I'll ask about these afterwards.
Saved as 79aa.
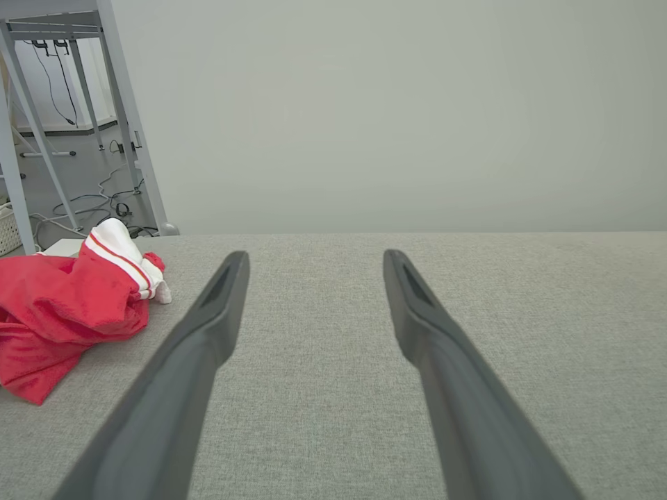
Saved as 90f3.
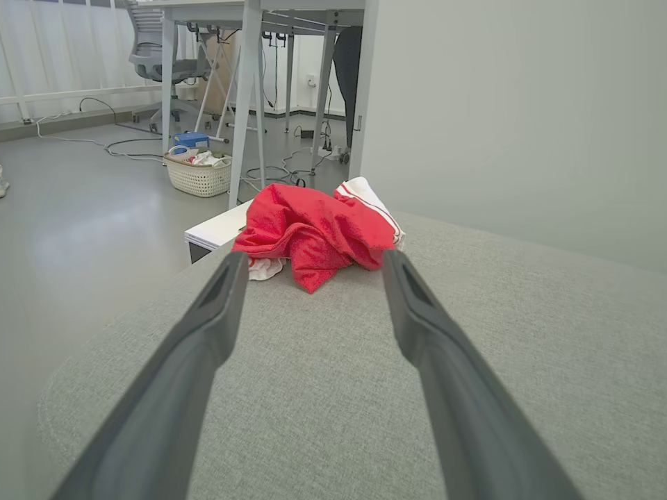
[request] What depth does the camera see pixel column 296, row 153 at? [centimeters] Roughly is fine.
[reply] It's roughly 219 centimeters from the lens.
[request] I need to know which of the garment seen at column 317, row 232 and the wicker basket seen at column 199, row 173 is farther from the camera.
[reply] It would be the wicker basket.
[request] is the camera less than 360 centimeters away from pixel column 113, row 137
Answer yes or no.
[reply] Yes
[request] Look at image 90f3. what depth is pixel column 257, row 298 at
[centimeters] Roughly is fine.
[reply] Maybe 34 centimeters.
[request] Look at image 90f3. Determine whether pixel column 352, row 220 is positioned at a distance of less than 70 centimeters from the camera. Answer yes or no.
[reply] Yes
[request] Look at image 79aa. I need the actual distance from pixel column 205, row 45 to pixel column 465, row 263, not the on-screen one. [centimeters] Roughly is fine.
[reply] Roughly 55 centimeters in a straight line.
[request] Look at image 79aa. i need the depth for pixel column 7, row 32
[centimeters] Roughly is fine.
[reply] Somewhere near 90 centimeters.
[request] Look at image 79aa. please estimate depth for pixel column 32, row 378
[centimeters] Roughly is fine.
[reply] It's 24 centimeters away.
